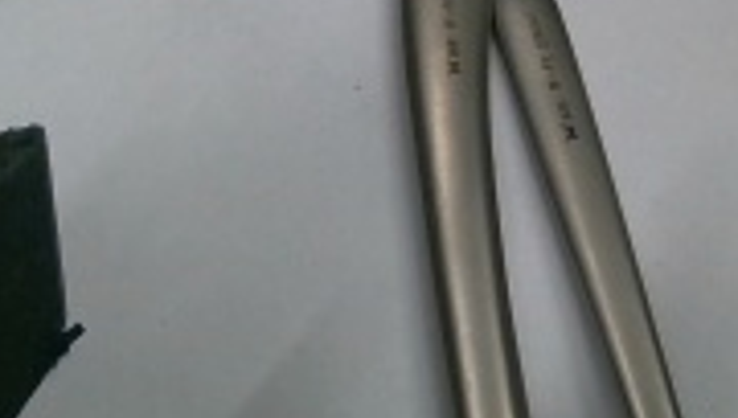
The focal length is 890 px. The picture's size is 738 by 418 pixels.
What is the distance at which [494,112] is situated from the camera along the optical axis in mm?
156

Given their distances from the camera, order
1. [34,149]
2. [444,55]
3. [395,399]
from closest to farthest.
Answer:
[34,149], [395,399], [444,55]

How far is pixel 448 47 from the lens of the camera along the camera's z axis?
0.155 metres

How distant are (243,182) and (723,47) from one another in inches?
3.69

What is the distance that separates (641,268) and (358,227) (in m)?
0.046

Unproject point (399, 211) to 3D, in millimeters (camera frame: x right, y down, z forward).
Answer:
(5, 0, 147)

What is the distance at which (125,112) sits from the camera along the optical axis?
0.154 metres

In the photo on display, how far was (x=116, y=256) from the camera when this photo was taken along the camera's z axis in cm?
14.1

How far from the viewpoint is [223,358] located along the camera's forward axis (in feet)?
0.439

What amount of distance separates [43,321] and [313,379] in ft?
0.185

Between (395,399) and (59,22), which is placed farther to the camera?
(59,22)

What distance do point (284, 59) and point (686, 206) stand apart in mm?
75

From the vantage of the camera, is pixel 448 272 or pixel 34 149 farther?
pixel 448 272

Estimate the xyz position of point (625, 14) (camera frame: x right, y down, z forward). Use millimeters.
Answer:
(50, -38, 169)

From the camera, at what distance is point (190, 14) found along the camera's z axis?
0.165 metres

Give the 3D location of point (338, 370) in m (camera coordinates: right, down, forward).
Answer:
(-0.004, 0.023, 0.134)

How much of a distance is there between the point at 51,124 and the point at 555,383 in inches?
3.64

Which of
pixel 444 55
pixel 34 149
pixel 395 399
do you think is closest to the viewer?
pixel 34 149

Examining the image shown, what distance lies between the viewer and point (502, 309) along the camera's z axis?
0.133 m

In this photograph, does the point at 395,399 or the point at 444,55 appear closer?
the point at 395,399

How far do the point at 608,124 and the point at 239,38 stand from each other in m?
0.069

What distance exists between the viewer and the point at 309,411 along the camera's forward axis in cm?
13.0

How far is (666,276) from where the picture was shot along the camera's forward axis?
14.2cm
